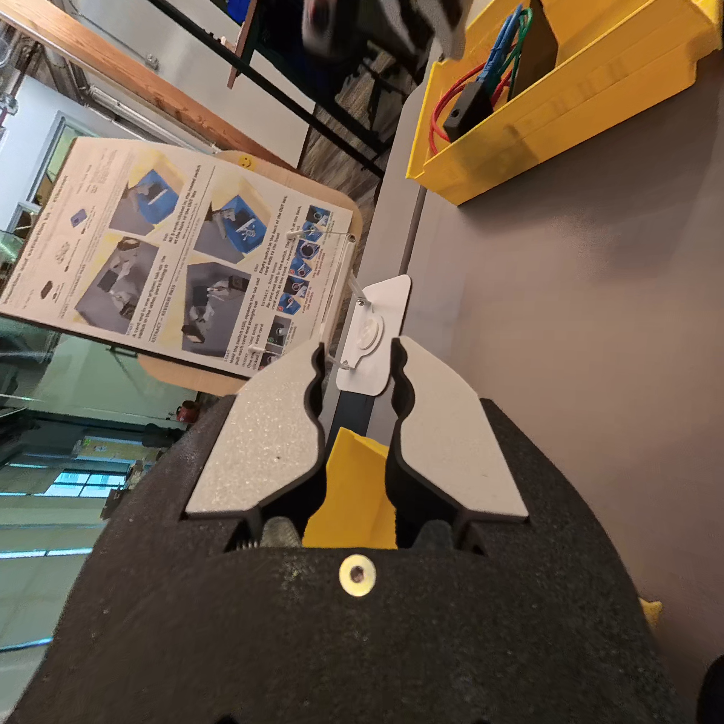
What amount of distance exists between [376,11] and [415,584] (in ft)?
5.219

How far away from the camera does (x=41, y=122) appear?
2844mm

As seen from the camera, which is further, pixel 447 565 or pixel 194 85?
pixel 194 85

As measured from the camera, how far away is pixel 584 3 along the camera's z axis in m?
0.369

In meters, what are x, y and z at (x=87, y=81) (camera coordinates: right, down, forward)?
(-2.972, -3.038, 3.287)

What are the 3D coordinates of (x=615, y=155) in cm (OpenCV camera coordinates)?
(26.5, -21.6, 31.8)

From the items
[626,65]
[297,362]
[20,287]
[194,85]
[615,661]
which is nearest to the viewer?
[615,661]

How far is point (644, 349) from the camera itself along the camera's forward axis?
0.830 ft

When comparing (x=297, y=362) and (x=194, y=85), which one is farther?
(x=194, y=85)

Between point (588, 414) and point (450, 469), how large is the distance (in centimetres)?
27.1

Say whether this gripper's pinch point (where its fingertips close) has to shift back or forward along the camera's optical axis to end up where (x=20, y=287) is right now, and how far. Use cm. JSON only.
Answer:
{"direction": "forward", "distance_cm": 26.5}

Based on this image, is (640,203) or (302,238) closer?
(640,203)

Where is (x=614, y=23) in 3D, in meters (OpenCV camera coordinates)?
(0.298, -0.400, 0.359)

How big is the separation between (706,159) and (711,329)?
0.502 ft

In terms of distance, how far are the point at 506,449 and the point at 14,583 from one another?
217.95 inches

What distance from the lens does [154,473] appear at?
6.9 centimetres

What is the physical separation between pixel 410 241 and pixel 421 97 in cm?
40.9

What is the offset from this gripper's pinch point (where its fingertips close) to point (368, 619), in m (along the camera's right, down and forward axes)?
(0.002, 0.046, -0.100)

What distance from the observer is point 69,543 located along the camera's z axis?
4.101m

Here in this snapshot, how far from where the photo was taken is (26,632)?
2.813 meters

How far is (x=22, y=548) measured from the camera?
3.810 meters

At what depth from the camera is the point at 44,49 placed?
2680 mm

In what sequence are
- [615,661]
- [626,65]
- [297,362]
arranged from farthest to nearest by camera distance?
[626,65]
[297,362]
[615,661]

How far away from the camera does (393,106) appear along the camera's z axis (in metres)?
2.582

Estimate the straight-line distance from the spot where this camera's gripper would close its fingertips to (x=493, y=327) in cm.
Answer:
28.5

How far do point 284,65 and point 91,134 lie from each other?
7.963ft

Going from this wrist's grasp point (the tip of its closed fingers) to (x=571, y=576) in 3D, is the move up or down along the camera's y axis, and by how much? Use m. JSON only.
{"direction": "down", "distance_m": 0.046}
